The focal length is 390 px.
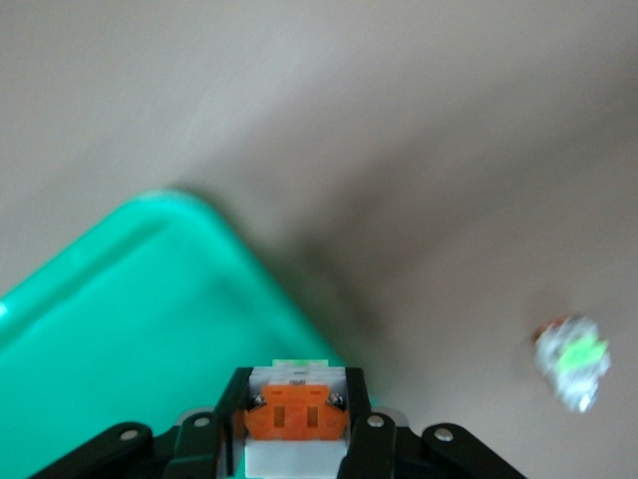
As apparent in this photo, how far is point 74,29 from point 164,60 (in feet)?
0.16

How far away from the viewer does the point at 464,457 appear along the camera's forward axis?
9.8cm

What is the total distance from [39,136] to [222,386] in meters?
0.20

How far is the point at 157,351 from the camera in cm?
27.3

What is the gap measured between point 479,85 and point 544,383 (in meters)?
0.24

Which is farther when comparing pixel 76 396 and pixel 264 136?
pixel 76 396

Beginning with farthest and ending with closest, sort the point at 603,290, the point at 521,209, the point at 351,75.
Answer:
the point at 603,290 → the point at 521,209 → the point at 351,75

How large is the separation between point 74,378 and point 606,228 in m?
0.40

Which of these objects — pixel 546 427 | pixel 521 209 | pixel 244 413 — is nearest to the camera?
pixel 244 413

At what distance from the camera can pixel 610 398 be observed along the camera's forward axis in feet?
1.08

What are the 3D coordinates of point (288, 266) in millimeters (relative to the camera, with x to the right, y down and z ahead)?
(-23, 16, 264)

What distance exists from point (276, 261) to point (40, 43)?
7.17 inches

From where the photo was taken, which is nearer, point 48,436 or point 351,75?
point 351,75

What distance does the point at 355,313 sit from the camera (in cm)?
28.0

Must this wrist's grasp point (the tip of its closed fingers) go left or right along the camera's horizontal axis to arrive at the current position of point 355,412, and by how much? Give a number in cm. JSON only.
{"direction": "right", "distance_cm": 2.1}

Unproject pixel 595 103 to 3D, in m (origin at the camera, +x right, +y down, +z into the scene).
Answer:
(0.178, -0.091, 0.249)

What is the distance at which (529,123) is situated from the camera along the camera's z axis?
0.25 meters

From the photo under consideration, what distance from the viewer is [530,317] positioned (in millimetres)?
296

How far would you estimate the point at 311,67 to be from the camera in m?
0.23

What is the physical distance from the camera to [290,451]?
0.423ft

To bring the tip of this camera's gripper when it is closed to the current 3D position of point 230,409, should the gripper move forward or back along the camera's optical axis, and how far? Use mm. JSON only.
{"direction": "back", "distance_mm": 38}

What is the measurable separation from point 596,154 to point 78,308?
36.5cm

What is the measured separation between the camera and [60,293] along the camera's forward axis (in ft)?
0.78

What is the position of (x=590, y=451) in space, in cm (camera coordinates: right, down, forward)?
(24.1, 18.6, 34.4)

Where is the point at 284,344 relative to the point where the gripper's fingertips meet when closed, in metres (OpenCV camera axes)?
(-0.015, 0.007, 0.101)

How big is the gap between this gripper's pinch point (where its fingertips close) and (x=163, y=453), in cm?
6.6

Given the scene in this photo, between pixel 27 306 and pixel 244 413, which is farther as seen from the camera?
pixel 27 306
